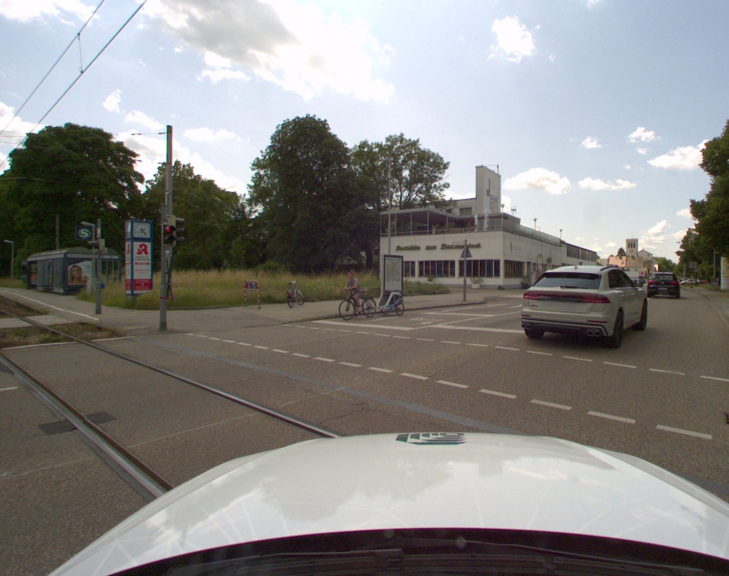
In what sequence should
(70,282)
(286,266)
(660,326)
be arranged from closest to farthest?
(660,326) < (70,282) < (286,266)

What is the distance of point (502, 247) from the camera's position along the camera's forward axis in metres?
33.8

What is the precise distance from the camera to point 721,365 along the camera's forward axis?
6.31 metres

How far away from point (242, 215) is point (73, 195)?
2043 cm

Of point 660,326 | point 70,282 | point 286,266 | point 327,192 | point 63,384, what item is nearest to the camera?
point 63,384

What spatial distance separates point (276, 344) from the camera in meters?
9.67

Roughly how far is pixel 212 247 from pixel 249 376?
53234 millimetres

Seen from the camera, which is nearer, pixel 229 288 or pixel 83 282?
pixel 229 288

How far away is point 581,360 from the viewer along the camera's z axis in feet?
22.9

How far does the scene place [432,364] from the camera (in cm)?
694

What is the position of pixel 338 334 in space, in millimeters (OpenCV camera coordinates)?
(-601, 1178, 11088)

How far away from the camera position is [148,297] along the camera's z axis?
744 inches

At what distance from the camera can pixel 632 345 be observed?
8.19 metres

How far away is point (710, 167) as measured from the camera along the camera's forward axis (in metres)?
25.4

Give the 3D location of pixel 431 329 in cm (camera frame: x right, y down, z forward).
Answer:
(191, 113, 1143)

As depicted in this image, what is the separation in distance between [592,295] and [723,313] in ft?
37.3

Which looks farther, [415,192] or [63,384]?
[415,192]

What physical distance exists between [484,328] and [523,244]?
3004 cm

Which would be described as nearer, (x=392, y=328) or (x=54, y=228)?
(x=392, y=328)

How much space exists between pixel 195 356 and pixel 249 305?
10.6m

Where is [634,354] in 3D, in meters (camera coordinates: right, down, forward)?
(5.11, 1.26, 7.28)

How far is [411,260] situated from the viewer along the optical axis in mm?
39719

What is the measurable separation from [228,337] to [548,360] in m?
7.72
